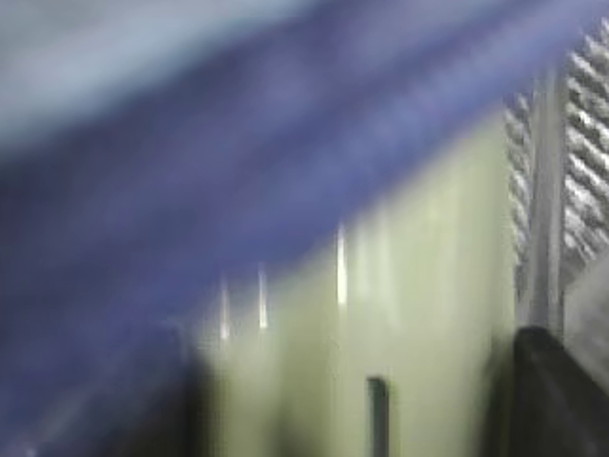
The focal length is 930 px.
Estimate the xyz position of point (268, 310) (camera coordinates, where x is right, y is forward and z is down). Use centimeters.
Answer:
(-0.4, 9.4, 0.8)

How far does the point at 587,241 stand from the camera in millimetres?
242

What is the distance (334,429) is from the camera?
0.295 ft

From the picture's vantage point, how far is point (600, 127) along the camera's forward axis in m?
0.248

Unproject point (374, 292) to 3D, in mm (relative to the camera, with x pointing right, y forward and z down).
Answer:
(7, 91, 6)

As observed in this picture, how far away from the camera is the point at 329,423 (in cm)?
9.0

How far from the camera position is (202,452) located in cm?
10.5

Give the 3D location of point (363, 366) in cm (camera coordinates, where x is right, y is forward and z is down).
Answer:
(0.6, 9.0, 1.3)

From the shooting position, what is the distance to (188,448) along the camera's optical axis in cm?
10.7

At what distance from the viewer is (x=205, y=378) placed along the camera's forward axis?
10.1cm

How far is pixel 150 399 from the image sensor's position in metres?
0.099

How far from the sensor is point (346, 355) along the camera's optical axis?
9.0 cm
